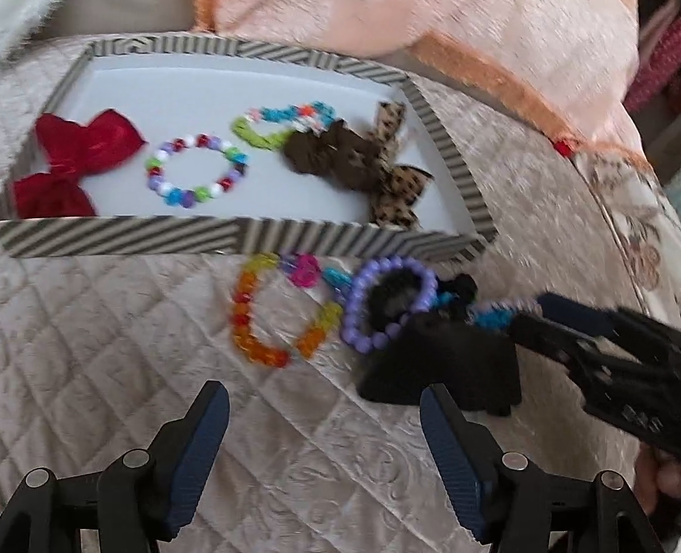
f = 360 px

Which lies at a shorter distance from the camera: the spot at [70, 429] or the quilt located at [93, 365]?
The spot at [70, 429]
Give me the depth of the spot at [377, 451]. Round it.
About 17 cm
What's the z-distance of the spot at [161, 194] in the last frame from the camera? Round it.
About 20 cm
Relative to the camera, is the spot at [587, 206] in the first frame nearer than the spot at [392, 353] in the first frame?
No
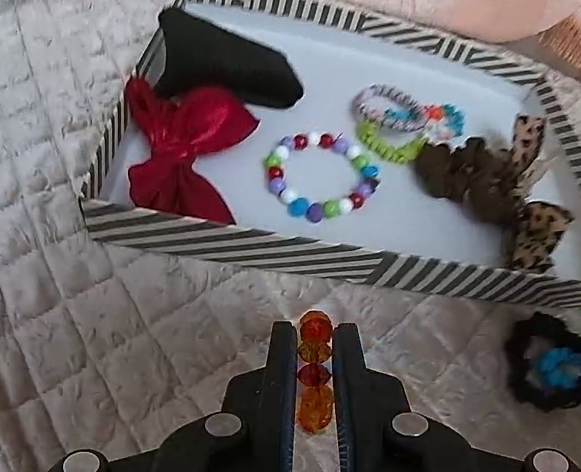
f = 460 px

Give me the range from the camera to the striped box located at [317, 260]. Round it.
About 22 cm
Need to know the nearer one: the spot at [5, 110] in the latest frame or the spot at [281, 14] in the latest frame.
The spot at [5, 110] in the latest frame
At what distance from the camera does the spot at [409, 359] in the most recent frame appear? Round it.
About 22 cm
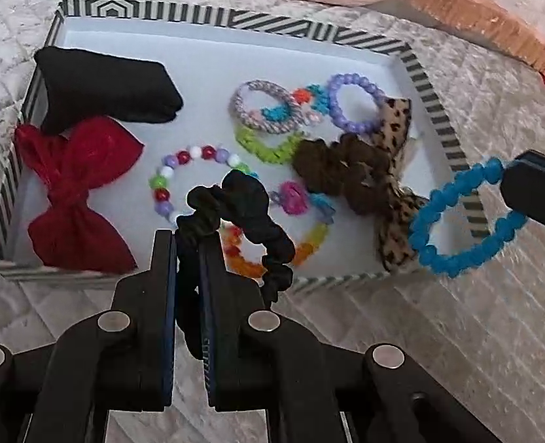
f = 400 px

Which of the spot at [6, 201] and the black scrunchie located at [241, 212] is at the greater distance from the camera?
The spot at [6, 201]
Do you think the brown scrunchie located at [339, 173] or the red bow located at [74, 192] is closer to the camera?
The red bow
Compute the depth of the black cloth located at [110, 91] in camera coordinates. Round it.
About 23 cm
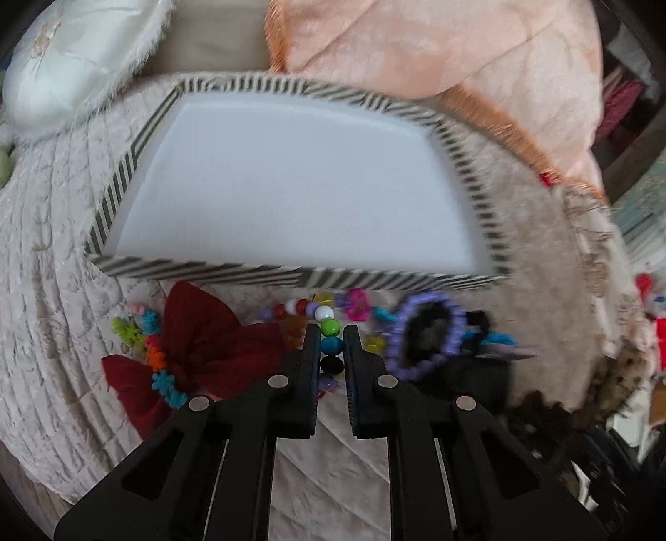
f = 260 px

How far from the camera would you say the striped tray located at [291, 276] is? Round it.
About 15 cm
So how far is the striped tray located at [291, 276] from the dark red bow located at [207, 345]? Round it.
About 6 cm
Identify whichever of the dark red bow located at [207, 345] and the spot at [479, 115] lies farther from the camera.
The spot at [479, 115]
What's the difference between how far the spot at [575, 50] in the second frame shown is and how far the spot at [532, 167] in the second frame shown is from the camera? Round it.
About 13 cm
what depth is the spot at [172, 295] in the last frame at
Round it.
About 12 cm
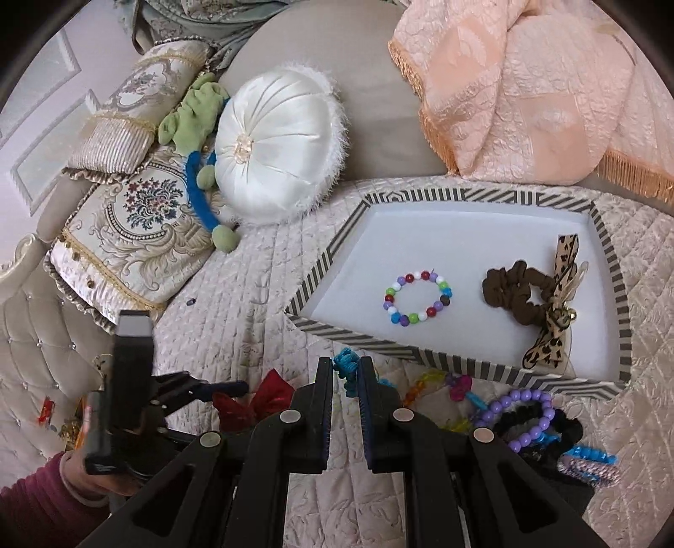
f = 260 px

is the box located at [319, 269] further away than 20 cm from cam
Yes
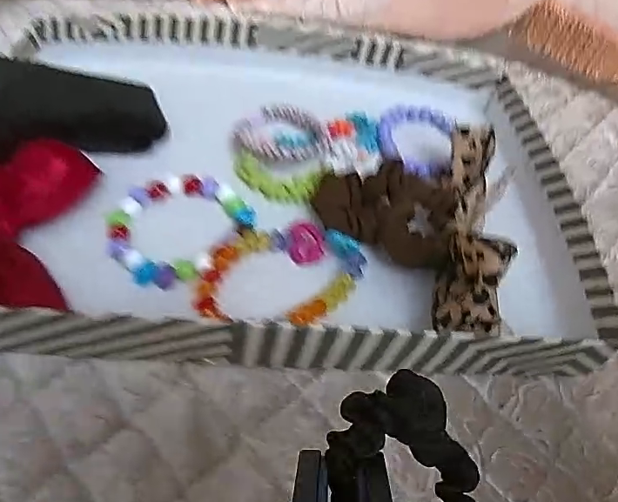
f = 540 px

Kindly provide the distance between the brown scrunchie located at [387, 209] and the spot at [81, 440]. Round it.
About 17 cm
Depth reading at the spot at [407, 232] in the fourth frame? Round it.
About 22 cm
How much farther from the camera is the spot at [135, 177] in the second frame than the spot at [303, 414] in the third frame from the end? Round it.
14 cm
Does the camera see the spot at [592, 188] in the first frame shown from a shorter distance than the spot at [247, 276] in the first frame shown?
No
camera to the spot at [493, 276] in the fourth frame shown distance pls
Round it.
About 18 cm
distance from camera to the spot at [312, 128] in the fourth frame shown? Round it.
About 24 cm
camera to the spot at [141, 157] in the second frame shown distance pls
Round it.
About 26 cm
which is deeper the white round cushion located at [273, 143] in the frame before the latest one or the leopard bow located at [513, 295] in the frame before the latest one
The white round cushion
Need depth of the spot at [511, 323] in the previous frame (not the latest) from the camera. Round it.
About 19 cm
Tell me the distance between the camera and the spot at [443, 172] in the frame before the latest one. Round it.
About 43 cm
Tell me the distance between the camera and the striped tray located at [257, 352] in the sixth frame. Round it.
About 20 cm
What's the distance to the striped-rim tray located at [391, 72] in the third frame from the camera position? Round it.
About 38 cm
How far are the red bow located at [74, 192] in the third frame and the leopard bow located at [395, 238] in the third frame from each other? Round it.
About 21 cm
